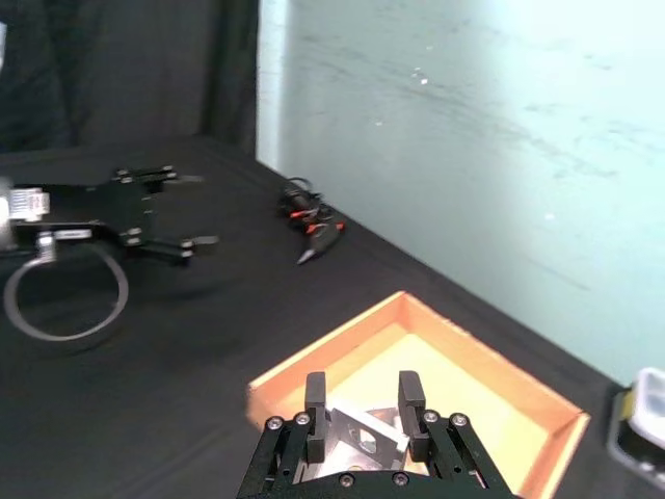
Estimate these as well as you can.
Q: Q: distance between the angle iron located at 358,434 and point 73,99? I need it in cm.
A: About 84.3 centimeters apart.
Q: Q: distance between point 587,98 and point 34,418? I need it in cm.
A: About 76.6 centimeters apart.
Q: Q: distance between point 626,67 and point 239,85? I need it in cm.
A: About 76.4 centimeters apart.
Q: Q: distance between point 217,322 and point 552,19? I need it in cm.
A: About 65.1 centimeters apart.
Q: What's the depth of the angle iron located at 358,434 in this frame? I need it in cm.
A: It's about 14.9 centimeters away.
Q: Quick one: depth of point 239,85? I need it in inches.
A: Its depth is about 38.4 inches.
